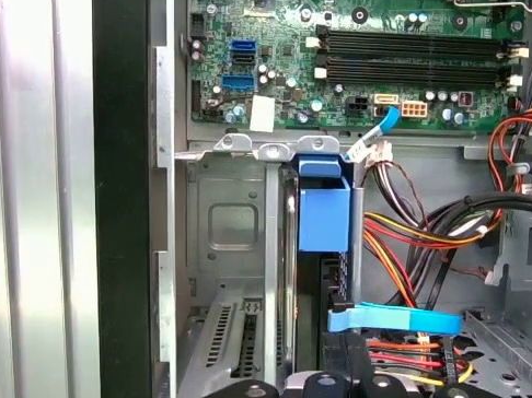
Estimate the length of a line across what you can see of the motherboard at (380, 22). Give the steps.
True size ≈ 24.7 cm
Endpoints: (190, 20), (524, 24)
Size in the image = √((524 − 190)² + (24 − 20)²) = 334 px
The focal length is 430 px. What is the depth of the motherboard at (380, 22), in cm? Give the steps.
Depth = focal length × true size / size in the image = 430 × 24.7 / 334 = 31.8 cm
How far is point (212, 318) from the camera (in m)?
0.296
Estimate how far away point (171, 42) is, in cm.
16.1
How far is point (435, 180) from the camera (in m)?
0.341
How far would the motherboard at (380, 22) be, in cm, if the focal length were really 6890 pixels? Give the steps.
Depth = focal length × true size / size in the image = 6890 × 24.7 / 334 = 509.5 cm
